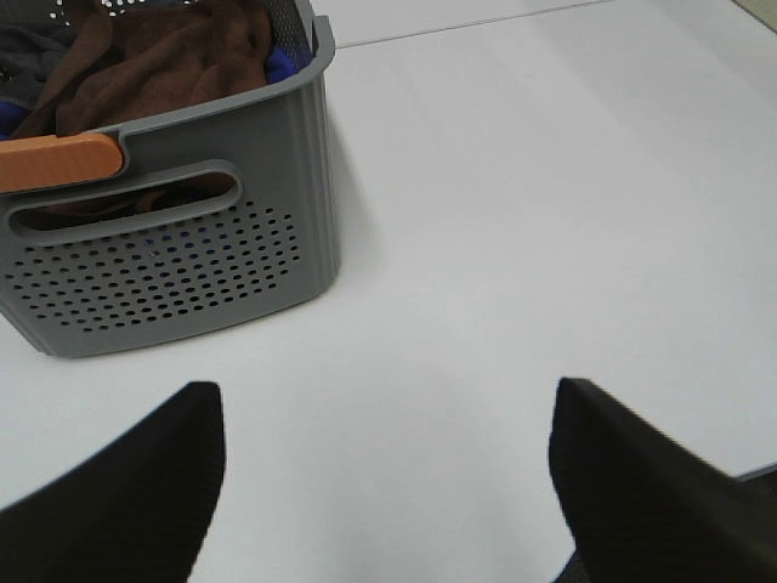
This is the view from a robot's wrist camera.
[request] If this photo were flipped horizontally, would the orange handle grip appear on the left or right side of the gripper?
[reply] right
[request] Which side of the frame should the arm head for if it wants to avoid the dark brown towel located at (147,61): right or left?
[reply] right
[request] Suppose the orange handle grip stays put and the gripper edges right from the camera's view. Does the gap between them shrink?
[reply] no
